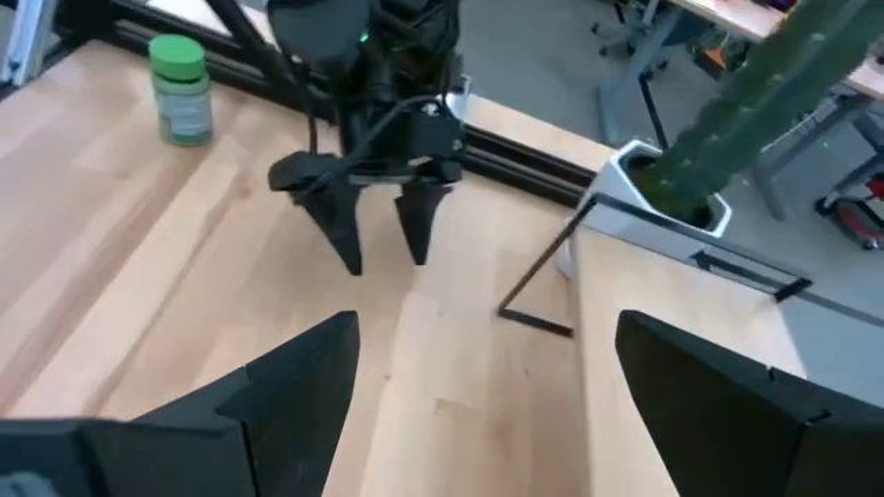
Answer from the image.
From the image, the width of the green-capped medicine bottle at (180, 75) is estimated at 0.048 m.
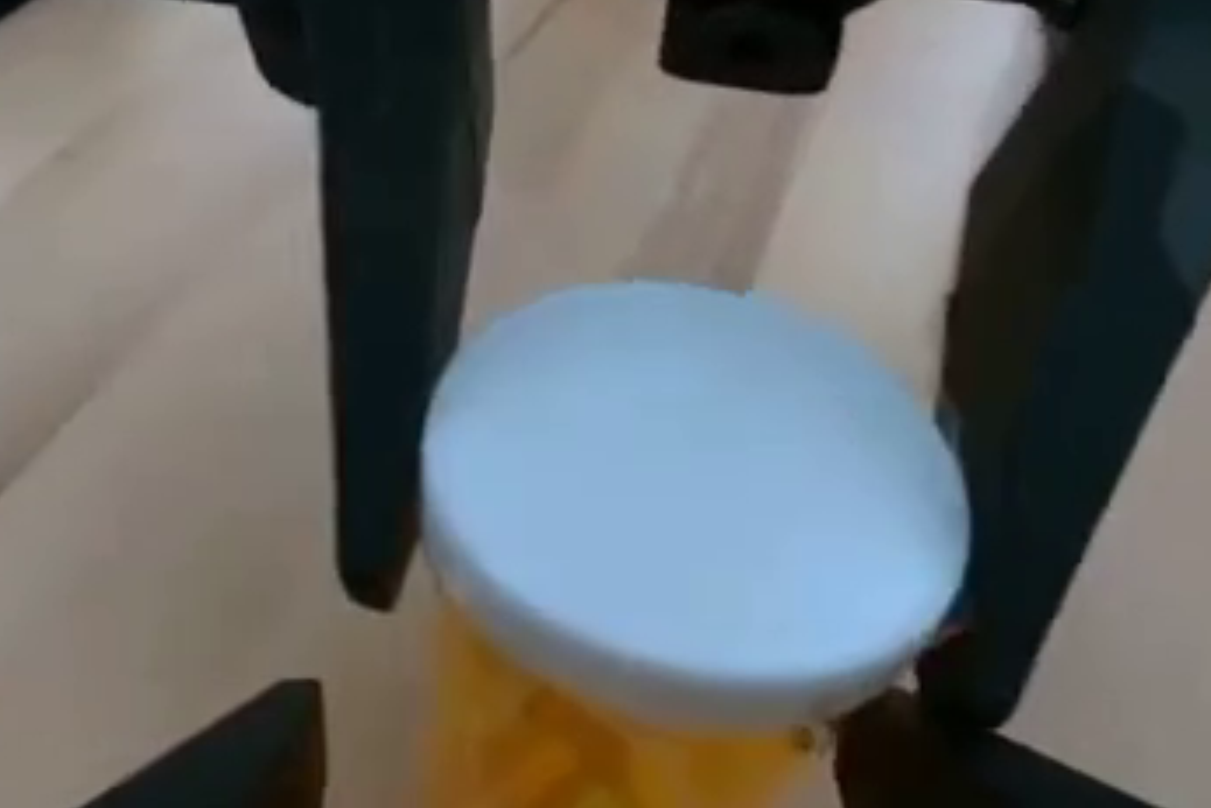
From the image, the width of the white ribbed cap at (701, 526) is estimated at 0.045 m.
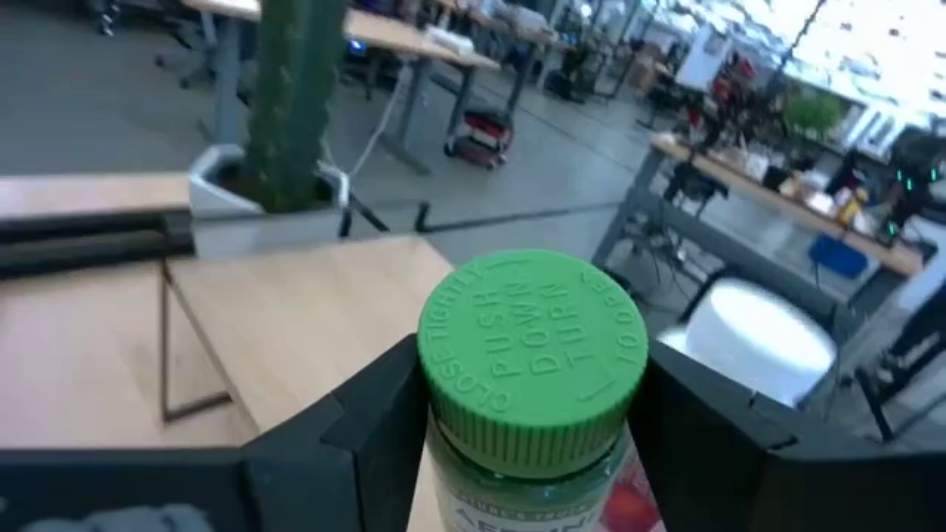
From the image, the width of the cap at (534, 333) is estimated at 0.039 m.
